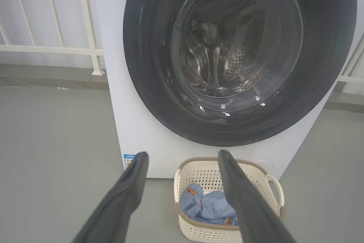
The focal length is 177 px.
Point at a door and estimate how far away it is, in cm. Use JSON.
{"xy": [324, 71], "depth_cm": 38.3}
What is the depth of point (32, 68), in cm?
107.9
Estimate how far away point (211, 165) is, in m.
0.569
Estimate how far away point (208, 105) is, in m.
0.466
